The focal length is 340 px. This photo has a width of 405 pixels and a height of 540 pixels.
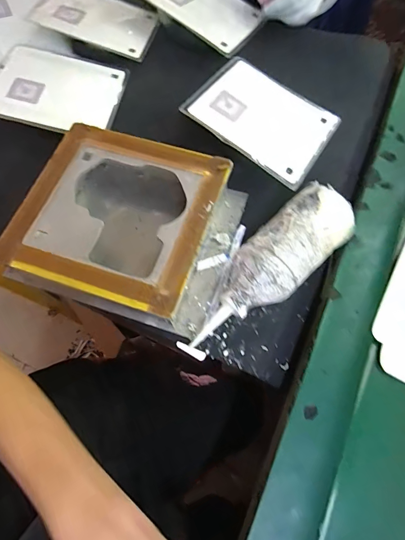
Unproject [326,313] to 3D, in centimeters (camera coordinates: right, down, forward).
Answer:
(13.3, 4.6, 36.7)

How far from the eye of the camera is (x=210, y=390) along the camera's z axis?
1.831 ft

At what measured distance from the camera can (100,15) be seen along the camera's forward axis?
549mm

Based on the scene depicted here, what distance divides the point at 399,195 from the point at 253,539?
1.301 feet

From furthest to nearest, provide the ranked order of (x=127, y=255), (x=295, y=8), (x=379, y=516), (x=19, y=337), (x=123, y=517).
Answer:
(x=19, y=337), (x=295, y=8), (x=127, y=255), (x=379, y=516), (x=123, y=517)

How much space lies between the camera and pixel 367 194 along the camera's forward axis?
42.1cm

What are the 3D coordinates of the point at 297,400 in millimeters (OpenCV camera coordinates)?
(94, 129, 340)

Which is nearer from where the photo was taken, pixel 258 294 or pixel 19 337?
pixel 258 294

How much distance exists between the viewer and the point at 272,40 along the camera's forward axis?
1.803 ft

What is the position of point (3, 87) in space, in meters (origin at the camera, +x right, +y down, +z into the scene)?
(-0.266, -0.244, 0.460)

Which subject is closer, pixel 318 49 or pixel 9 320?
pixel 318 49

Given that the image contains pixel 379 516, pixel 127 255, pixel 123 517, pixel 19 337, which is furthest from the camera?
pixel 19 337

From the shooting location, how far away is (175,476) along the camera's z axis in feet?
1.626

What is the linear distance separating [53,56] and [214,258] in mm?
396

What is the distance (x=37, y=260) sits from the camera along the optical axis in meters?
0.364

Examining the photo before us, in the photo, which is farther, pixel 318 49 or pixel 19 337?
pixel 19 337

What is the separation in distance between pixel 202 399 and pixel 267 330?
0.730 feet

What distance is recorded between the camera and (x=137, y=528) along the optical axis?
0.812 feet

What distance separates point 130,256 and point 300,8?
44.3cm

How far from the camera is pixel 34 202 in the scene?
39.2 cm

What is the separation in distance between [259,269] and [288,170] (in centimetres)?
14.9

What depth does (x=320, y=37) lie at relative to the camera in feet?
1.718

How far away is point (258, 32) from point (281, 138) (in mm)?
241
